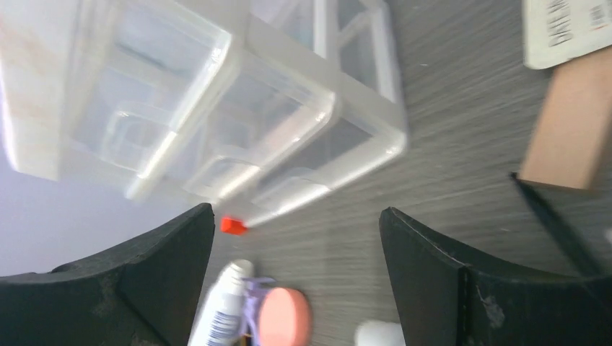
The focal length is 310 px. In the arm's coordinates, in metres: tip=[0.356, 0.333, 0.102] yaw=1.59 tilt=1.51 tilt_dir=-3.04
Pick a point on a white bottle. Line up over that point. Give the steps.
White bottle: pixel (219, 313)
Going straight down, the gripper lands at: (412, 252)
Offset right in the image ≈ -0.199 m
Offset up in the image ≈ -0.011 m
Image right, in the arm's axes = (cos(yaw), sin(yaw)) = (cos(1.59), sin(1.59)) = (-0.019, 1.000)
Image up, in the arm's axes = (-sin(yaw), cos(yaw)) = (-1.000, -0.019)
Move = offset right · image right + offset up · image up = -0.199 · (-0.019, 1.000) + (-0.011) · (-1.000, -0.019) = (0.015, -0.199) m
New position = tip + move = (0.356, 0.333) + (0.015, -0.199) = (0.371, 0.134) m
Length of the move = √(0.015² + (-0.199)²) = 0.200 m
Already lined up (within 0.02 m)? 0.200 ≥ 0.02, so no
